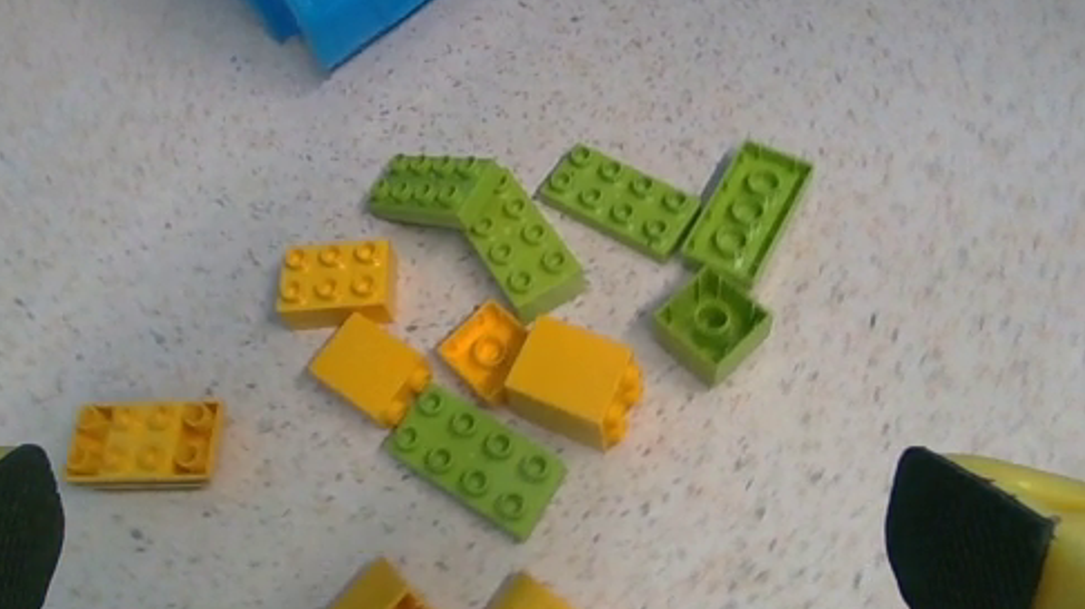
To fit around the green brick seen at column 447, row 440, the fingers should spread 3 centimetres.
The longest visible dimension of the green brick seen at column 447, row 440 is 6 centimetres.
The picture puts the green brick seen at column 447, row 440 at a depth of 33 centimetres.
